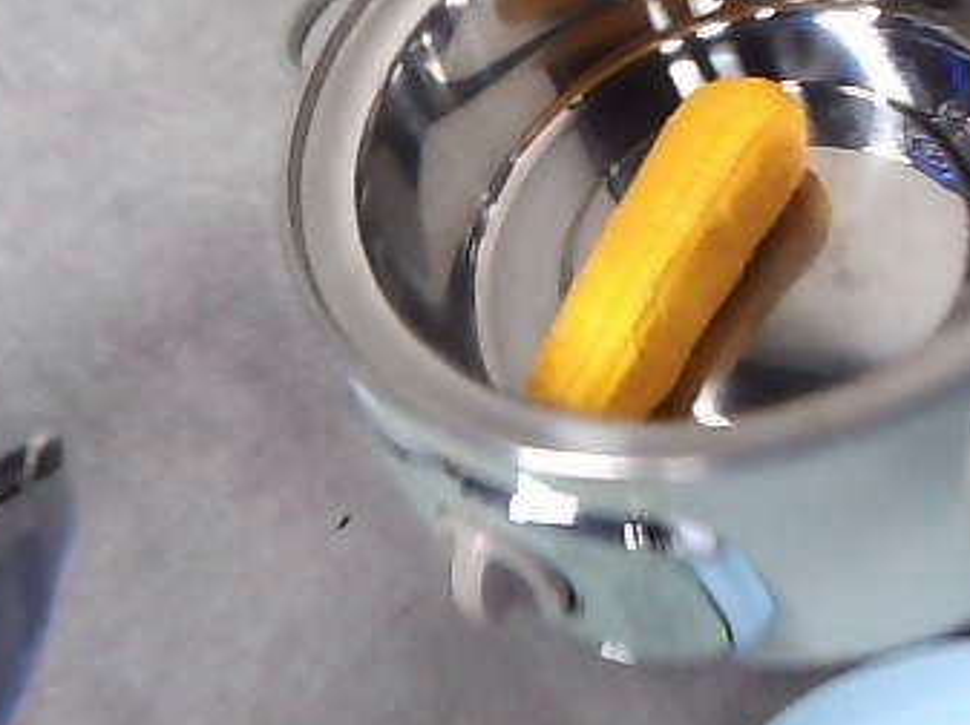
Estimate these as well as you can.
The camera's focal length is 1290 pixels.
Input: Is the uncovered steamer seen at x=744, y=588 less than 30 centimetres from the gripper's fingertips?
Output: yep
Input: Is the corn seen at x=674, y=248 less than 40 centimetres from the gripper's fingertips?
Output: yep
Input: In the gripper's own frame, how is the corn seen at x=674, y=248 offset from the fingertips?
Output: 4.1 centimetres right, 6.5 centimetres down, 22.0 centimetres forward
